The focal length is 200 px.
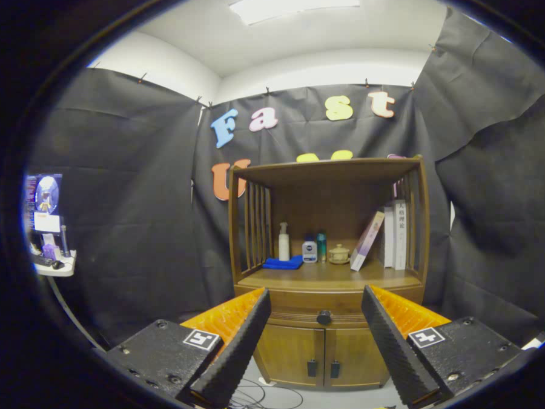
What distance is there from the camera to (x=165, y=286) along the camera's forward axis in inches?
43.86

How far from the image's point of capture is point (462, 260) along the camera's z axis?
0.67 metres

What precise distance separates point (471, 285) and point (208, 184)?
1920 millimetres

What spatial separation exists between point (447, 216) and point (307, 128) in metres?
1.20

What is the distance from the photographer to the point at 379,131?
1086 millimetres

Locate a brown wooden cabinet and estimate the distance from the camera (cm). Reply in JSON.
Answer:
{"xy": [326, 275], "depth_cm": 63.3}

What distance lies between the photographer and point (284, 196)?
3.589ft

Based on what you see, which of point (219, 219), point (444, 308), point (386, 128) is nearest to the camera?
point (444, 308)

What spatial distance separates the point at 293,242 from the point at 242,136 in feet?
3.23

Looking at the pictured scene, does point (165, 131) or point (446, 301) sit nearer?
point (446, 301)

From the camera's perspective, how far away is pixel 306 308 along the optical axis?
19.77 inches

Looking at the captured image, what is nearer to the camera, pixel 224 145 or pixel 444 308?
pixel 444 308

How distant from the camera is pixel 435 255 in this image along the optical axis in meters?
0.90

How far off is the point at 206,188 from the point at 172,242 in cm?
52.7

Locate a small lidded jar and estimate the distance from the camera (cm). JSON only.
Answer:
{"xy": [339, 254], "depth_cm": 82.2}

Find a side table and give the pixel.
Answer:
(65, 271)

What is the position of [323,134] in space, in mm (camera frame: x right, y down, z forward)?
(323, -552, 1226)

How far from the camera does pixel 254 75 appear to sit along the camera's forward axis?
1.63 meters

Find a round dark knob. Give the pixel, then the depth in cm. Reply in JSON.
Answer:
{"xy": [324, 317], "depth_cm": 45.2}

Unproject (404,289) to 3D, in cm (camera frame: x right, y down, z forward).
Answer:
(34.4, 27.0, 38.8)

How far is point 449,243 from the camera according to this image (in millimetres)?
840

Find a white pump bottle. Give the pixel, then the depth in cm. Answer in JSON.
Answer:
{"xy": [284, 242], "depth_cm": 95.3}
